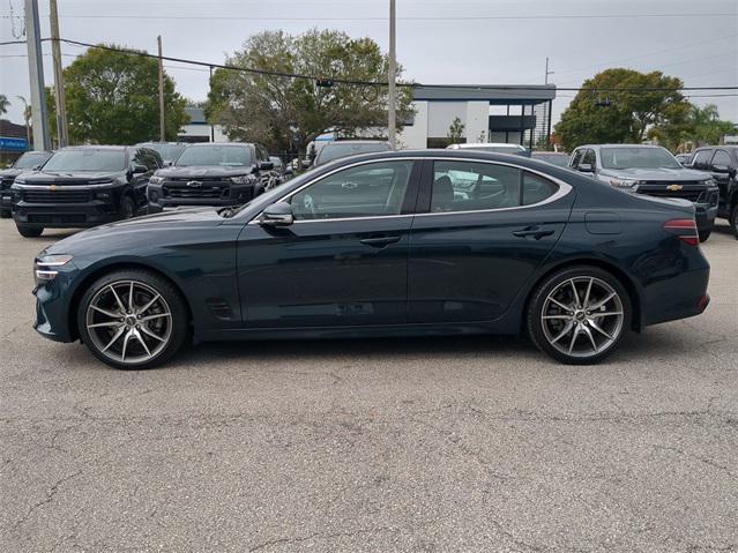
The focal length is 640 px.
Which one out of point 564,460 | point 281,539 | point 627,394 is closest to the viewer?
point 281,539

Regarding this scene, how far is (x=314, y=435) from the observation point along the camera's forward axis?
3727mm

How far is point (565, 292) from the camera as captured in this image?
499cm

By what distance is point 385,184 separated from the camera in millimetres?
4957

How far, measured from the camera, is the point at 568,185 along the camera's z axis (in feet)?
16.5

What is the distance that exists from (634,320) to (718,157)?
10209 millimetres

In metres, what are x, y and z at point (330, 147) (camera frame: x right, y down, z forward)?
(-0.84, -2.85, 14.17)

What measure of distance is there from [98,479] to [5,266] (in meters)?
7.61

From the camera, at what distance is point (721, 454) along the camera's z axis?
3.52 metres

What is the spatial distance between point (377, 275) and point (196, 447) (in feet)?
6.07

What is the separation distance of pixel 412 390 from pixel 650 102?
58414mm

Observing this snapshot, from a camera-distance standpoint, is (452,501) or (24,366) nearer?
(452,501)

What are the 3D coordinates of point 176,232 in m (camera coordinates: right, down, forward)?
(-1.46, -0.33, 4.86)

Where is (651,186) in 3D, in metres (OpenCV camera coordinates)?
(5.04, -1.60, 11.46)

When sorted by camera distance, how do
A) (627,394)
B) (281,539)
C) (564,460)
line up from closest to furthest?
(281,539), (564,460), (627,394)

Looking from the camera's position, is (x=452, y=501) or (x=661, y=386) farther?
(x=661, y=386)

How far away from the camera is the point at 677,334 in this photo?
230 inches

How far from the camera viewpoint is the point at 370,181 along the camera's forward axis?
4941 millimetres

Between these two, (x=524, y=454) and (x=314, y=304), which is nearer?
(x=524, y=454)

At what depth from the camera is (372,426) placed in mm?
3854

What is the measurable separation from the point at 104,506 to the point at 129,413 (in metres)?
1.11

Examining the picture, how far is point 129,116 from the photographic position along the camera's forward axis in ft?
161

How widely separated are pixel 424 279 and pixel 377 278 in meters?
0.36
